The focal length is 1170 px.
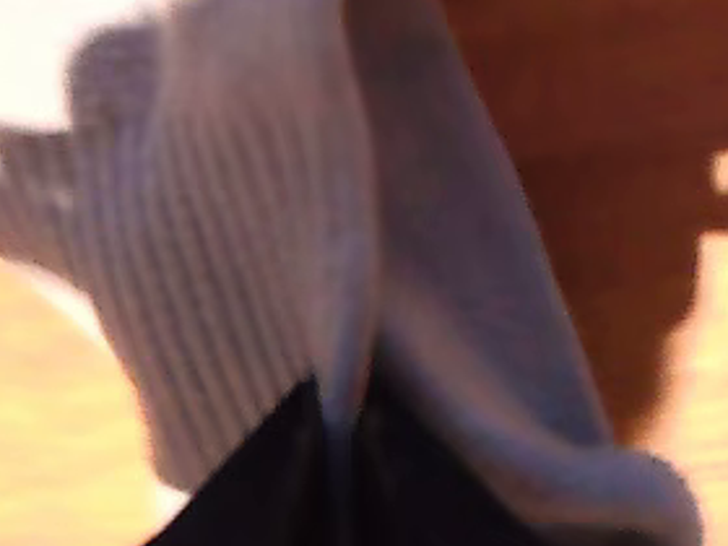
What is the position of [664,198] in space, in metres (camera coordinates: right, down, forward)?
(0.040, -0.010, 0.158)

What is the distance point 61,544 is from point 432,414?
0.286ft

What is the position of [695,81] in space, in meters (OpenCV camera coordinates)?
(0.043, -0.025, 0.152)

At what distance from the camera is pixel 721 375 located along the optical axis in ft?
0.548

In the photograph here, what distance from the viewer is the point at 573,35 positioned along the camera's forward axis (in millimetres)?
152

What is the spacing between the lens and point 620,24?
0.151 meters

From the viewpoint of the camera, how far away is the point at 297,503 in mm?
105

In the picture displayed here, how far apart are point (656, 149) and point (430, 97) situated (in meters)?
0.031

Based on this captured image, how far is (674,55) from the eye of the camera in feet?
0.497

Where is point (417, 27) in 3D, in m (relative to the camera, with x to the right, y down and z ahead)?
(0.007, -0.031, 0.149)

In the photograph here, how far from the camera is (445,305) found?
143 millimetres

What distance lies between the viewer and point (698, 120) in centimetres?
15.4

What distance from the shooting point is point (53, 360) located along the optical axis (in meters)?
0.176

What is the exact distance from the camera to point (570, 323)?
0.546 ft
